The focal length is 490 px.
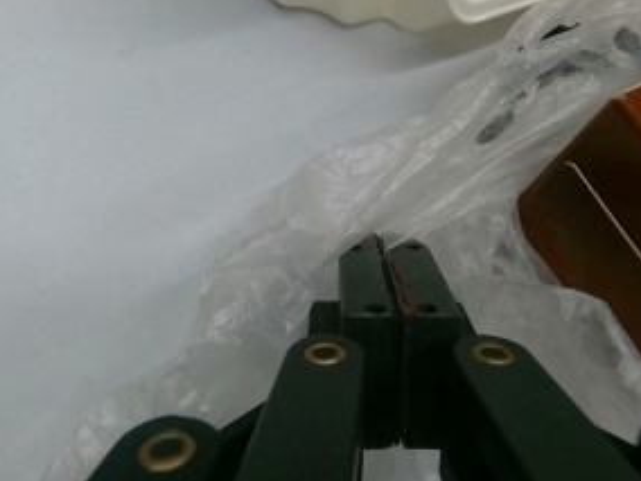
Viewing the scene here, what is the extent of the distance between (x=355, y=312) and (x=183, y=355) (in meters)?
0.038

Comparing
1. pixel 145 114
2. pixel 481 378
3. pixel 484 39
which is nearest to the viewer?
pixel 481 378

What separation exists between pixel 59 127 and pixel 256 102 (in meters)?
0.050

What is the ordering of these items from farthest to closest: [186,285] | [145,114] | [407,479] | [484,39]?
[484,39] → [145,114] → [186,285] → [407,479]

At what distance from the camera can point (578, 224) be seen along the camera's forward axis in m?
0.094

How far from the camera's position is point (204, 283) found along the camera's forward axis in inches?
4.13

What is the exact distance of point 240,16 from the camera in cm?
15.0

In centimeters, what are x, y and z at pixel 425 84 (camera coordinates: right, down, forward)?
(3.2, -4.7, 14.7)

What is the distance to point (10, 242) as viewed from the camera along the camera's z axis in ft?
0.359

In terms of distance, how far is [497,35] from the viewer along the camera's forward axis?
0.161 metres

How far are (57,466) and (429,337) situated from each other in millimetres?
73

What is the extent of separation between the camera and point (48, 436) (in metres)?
0.093

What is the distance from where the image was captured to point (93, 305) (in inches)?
4.13

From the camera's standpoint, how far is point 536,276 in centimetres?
10.2

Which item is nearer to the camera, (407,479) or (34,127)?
(407,479)

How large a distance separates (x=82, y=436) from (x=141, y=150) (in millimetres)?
68

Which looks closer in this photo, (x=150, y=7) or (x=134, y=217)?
(x=134, y=217)

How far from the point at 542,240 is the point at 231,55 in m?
0.099

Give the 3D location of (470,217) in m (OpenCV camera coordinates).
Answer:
(0.033, -0.005, 0.107)

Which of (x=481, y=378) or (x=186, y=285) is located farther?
(x=186, y=285)

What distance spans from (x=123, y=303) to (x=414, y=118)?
3.58 inches

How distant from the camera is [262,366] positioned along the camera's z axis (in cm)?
8.9

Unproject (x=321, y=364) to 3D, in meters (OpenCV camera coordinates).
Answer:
(0.000, 0.017, 0.065)
